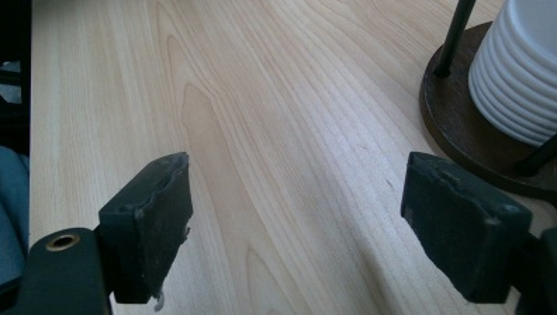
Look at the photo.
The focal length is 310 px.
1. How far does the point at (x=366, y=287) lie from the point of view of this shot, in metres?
0.140 metres, roughly.
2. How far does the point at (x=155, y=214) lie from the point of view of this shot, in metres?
0.072 metres, roughly.
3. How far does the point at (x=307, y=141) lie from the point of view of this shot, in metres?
0.180 metres, roughly.
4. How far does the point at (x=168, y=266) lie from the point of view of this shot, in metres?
0.080 metres, roughly.
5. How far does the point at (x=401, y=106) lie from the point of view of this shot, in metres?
0.179 metres, roughly.
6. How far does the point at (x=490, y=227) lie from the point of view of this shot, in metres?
0.063 metres, roughly.
